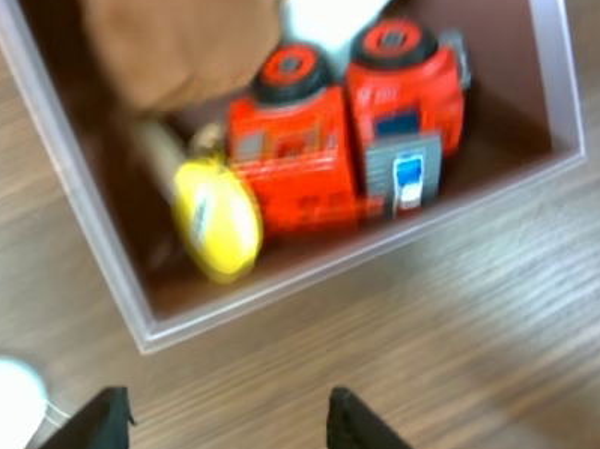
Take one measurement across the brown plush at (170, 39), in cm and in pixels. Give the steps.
Physical span ≈ 7.4 cm
Edge pixels: (90, 39), (277, 39)
Apparent span = 277 − 90 = 187 px
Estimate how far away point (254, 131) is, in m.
0.201
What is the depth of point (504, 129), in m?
0.224
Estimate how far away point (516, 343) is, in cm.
32.2
